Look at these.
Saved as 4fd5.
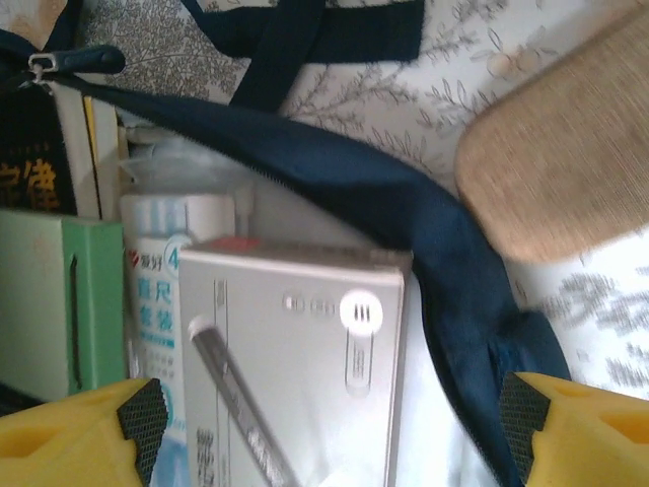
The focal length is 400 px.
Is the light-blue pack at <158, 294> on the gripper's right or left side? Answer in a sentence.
The light-blue pack at <158, 294> lies to the gripper's left.
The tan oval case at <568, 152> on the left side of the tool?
no
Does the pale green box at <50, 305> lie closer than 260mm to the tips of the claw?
yes
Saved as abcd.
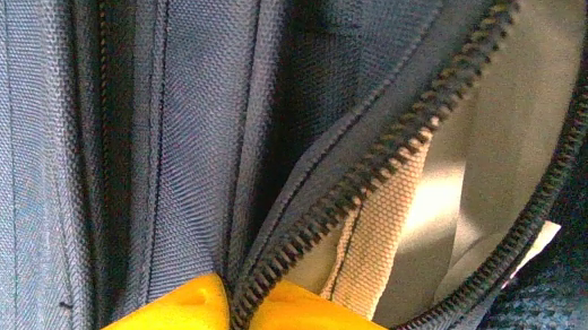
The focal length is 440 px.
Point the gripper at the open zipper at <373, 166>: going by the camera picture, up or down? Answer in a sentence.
Seen from the hand camera, aiming at the open zipper at <373, 166> calls for a shift up.
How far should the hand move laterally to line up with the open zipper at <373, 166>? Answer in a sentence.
Measured sideways from the fingers, the position of the open zipper at <373, 166> is 20mm right.
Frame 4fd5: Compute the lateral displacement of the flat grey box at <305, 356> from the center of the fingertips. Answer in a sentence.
The TCP must translate sideways to align with the flat grey box at <305, 356>, by 8mm left.
